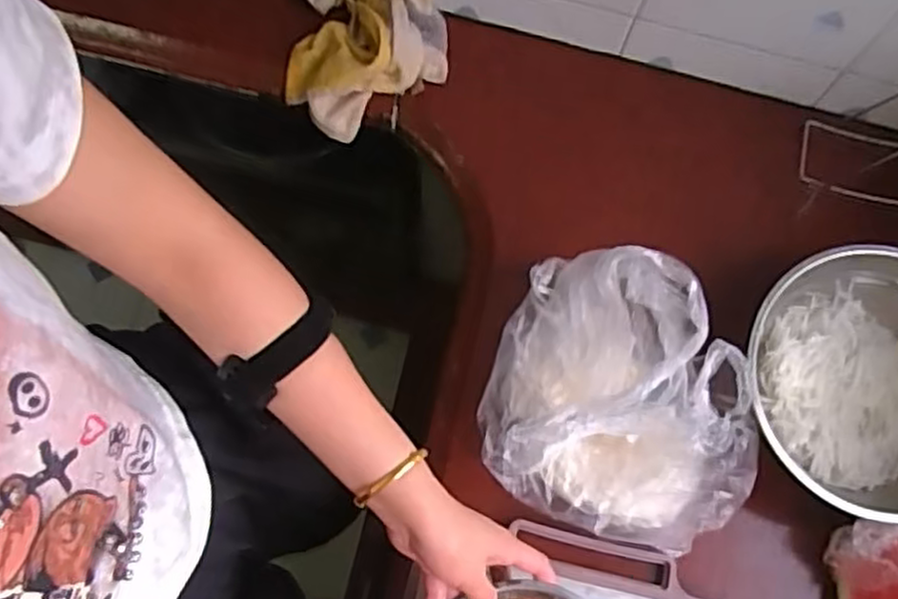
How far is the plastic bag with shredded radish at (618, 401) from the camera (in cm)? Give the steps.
Opposite edges: (620, 245), (620, 540)
True span ~ 23.9 cm
Span in the image = 540 - 245 = 295 px
Focal length ~ 730 px
Depth = focal length * true span / span in the image = 730 * 23.9 / 295 = 59.1 cm
